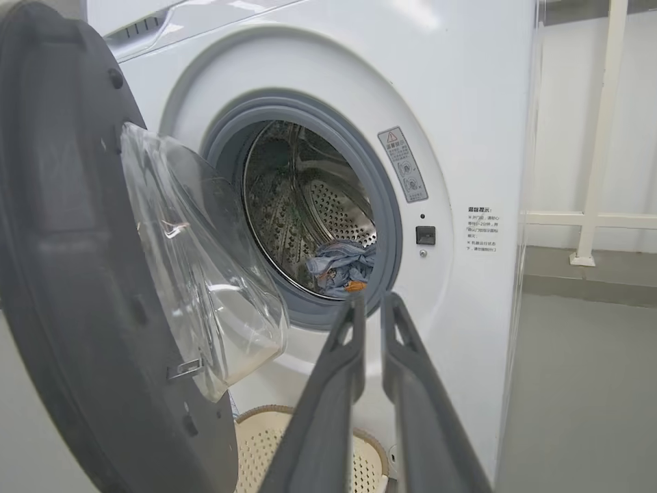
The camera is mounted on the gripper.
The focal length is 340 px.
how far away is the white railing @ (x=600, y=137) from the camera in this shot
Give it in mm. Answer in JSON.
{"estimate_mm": 833}

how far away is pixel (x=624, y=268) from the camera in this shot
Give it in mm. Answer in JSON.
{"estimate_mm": 942}

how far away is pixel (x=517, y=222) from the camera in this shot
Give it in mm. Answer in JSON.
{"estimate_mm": 298}

